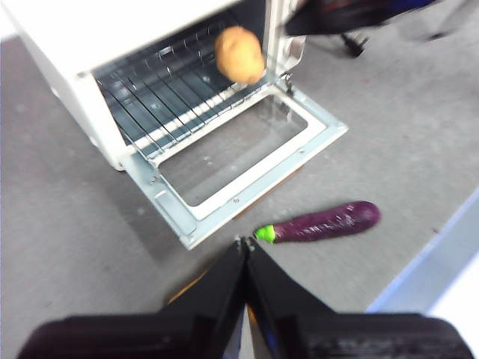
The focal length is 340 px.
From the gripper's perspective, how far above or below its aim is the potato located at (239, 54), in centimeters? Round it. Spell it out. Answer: up seven centimetres
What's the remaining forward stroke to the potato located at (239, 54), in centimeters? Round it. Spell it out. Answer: forty centimetres
